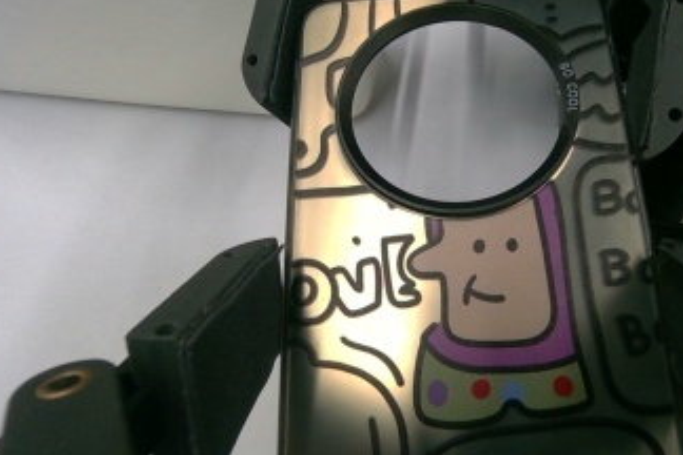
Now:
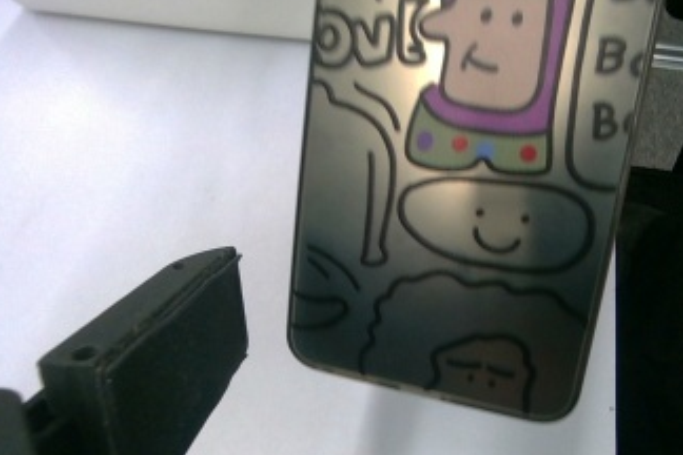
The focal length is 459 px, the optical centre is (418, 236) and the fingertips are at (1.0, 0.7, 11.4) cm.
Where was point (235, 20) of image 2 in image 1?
[179, 97]
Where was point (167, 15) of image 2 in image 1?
[107, 92]
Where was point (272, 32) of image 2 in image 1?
[219, 107]
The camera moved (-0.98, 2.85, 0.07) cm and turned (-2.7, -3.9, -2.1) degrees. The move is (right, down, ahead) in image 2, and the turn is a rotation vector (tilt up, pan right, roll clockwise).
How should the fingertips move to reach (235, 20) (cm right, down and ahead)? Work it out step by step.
In image 1: (179, 97)
Lens distortion: small
Corrected for the turn = (179, 97) rotated by (2.7, 3.9, 2.1) degrees = (220, 70)
Disparity in y = 70 - 20 = 50 px
Pixels from centre = 70 - 236 = -166 px
Depth = (focal length · move down - pixels from centre · move ahead) / disparity = (459 · 2.85 - (-166) · 0.07) / 50 = (1308.15 - (-11.62)) / 50 = 1319.77 / 50 = 26.4 cm
Right of the camera ≈ -10.6 cm
Down from the camera ≈ -12.6 cm
Offset = (right, down, depth) - fingertips = (-10.6, -12.6, 26.4) - (1.0, 0.7, 11.4) = (-11.6, -13.3, 15.0) cm
If I closed now, would that point be between the fingertips? no
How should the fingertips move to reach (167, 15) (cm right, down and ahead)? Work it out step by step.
In image 1: (107, 92)
Lens distortion: small
Corrected for the turn = (107, 92) rotated by (2.7, 3.9, 2.1) degrees = (152, 64)
Disparity in y = 64 - 15 = 49 px
Pixels from centre = 64 - 236 = -172 px
Depth = (focal length · move down - pixels from centre · move ahead) / disparity = (459 · 2.85 - (-172) · 0.07) / 49 = (1308.15 - (-12.04)) / 49 = 1320.19 / 49 = 26.9 cm
Right of the camera ≈ -14.8 cm
Down from the camera ≈ -13.1 cm
Offset = (right, down, depth) - fingertips = (-14.8, -13.1, 26.9) - (1.0, 0.7, 11.4) = (-15.8, -13.8, 15.5) cm
If I closed now, would that point be between the fingertips? no
